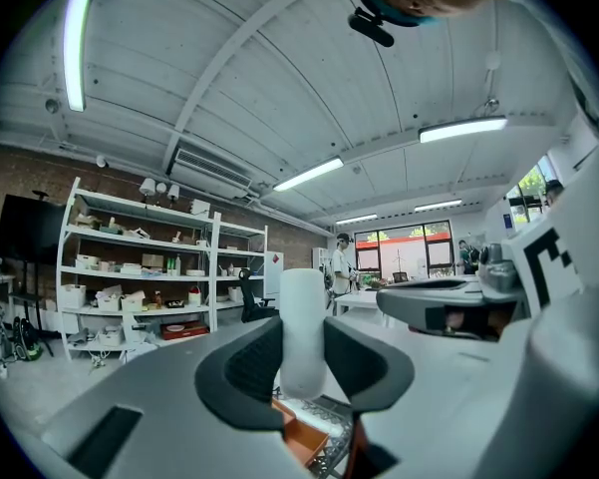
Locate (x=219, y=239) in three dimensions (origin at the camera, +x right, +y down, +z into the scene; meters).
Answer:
(-1.510, -0.015, 2.655)

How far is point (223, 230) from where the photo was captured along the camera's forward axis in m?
2.512

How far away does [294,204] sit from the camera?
3.871 m

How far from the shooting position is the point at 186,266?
2.135 meters

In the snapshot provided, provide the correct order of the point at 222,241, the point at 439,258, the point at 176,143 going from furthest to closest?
the point at 439,258 > the point at 222,241 > the point at 176,143

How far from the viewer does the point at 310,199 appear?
3600mm

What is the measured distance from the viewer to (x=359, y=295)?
1893 millimetres

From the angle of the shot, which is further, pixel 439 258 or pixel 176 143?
pixel 439 258

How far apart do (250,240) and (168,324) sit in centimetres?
215.6

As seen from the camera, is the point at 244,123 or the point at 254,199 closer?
the point at 244,123

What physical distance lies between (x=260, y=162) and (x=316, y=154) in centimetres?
90.7

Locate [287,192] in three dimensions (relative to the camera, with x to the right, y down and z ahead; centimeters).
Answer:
(-26.5, -105.6, 326.1)

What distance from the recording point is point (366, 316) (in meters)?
1.551

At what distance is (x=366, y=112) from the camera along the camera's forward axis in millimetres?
1357

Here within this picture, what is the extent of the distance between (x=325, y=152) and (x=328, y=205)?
1.949 metres

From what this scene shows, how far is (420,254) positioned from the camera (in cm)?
407.4

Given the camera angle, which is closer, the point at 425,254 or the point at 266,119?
the point at 266,119

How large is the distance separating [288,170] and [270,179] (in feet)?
1.341

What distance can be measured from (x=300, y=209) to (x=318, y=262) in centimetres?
186.5

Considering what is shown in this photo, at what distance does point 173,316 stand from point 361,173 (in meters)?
3.994

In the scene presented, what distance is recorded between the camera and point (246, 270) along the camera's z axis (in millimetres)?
2223

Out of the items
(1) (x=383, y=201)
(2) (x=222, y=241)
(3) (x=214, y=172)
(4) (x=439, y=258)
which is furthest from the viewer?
(4) (x=439, y=258)

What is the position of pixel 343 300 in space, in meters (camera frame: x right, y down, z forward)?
(0.526, 0.734, 1.683)
